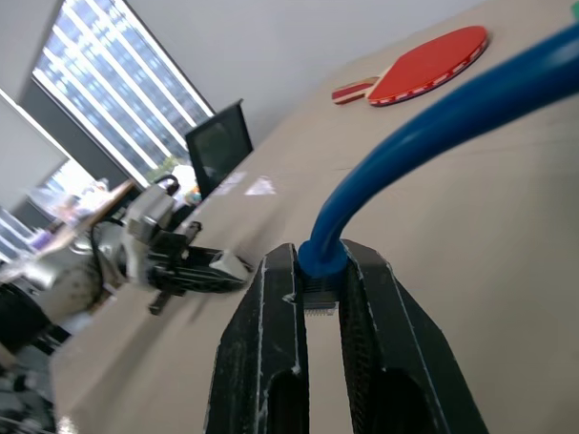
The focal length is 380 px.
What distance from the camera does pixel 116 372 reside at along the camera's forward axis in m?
0.38

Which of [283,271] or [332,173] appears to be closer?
[283,271]

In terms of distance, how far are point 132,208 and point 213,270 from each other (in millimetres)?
99

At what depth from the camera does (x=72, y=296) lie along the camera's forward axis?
362 mm

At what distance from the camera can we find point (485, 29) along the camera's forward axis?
0.44 m

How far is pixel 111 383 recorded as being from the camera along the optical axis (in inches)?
14.55

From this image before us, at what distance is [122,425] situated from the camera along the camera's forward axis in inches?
12.02

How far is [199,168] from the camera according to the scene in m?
1.10

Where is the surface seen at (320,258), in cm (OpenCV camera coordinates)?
(0.6, 0.9, 7.9)

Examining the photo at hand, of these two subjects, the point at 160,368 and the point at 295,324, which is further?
the point at 160,368

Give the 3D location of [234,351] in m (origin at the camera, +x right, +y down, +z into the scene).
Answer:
(-0.009, 0.022, 0.062)

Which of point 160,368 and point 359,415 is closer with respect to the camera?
point 359,415

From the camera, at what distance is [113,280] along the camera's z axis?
1.284 feet

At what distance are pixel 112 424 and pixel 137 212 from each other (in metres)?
0.19

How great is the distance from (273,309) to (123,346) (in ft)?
1.34

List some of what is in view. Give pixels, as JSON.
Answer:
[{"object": "cable", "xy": [458, 104]}]

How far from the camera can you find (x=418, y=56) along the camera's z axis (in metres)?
0.51

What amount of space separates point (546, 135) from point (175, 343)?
0.34 m
